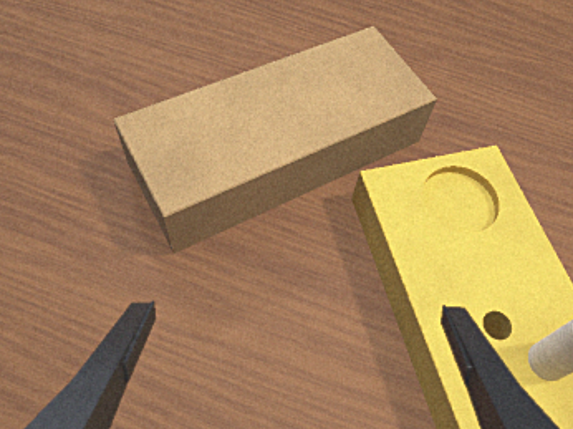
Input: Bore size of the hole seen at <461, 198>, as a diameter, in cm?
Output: 4.6 centimetres
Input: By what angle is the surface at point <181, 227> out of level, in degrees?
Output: 90°
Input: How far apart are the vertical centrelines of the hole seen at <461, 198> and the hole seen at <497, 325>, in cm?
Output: 7.6 centimetres
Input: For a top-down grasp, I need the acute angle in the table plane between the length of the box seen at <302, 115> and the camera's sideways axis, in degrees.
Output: 29°
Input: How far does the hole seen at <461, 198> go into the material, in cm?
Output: 0.7 centimetres
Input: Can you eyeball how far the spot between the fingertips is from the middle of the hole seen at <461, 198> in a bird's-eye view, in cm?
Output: 15.4 centimetres
